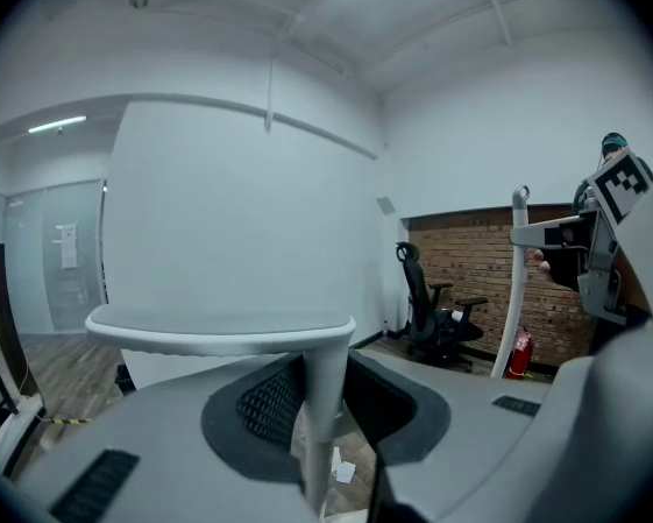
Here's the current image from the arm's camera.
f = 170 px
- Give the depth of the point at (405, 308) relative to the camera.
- 1.92 m
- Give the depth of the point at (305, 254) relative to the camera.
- 1.34 m
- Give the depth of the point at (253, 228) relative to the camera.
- 1.10 m
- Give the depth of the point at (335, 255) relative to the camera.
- 1.52 m
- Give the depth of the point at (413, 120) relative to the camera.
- 1.55 m
